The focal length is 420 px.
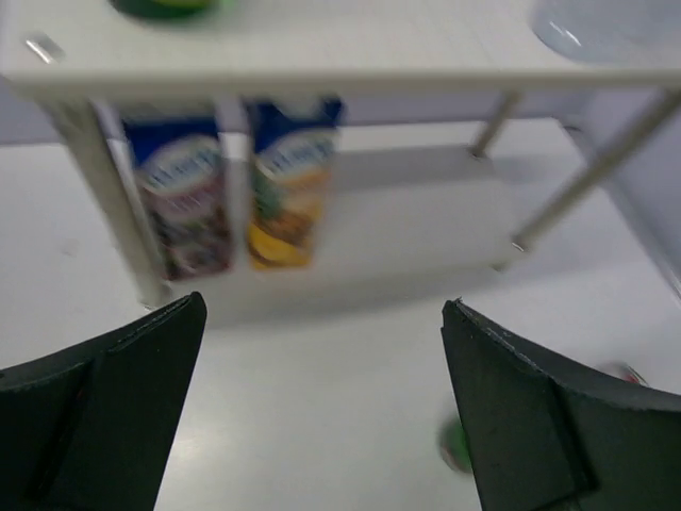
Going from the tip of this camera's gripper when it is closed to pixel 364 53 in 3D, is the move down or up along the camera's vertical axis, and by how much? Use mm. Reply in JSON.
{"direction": "up", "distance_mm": 132}

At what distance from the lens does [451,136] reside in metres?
0.73

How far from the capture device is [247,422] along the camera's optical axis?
1.468 feet

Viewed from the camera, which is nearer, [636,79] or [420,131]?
[636,79]

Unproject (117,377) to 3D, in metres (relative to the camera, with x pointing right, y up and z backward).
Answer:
(-0.050, -0.027, -0.093)

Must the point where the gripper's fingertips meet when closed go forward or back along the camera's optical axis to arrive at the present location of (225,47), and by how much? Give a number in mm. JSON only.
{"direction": "forward", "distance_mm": 62}

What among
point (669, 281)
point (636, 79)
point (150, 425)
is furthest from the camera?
point (669, 281)

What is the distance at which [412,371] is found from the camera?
0.51m

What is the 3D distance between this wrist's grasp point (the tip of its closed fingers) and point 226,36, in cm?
15.8

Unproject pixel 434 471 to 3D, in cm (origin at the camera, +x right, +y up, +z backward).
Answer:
(10.6, -23.7, -46.0)

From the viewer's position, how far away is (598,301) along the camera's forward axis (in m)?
0.62

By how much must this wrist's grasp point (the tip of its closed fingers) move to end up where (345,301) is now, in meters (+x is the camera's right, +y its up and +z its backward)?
(0.014, -0.038, -0.389)

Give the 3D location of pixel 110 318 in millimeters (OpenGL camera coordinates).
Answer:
(-261, -69, -472)

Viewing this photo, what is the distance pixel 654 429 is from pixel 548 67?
273 mm

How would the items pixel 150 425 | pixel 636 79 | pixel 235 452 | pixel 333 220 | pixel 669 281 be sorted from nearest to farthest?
1. pixel 150 425
2. pixel 636 79
3. pixel 235 452
4. pixel 333 220
5. pixel 669 281

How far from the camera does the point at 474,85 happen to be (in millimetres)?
252

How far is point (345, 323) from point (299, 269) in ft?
0.33

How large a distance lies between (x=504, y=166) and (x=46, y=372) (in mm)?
750

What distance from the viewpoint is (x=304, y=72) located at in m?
0.21

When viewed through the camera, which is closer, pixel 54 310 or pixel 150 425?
pixel 150 425

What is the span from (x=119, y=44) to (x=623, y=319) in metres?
0.69

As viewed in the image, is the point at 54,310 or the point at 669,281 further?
the point at 669,281

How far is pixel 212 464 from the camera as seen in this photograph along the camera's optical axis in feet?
1.38

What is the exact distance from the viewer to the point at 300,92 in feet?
0.74

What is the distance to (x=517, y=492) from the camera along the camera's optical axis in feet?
0.29

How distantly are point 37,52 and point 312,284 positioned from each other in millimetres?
327

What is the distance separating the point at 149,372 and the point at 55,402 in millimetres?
36
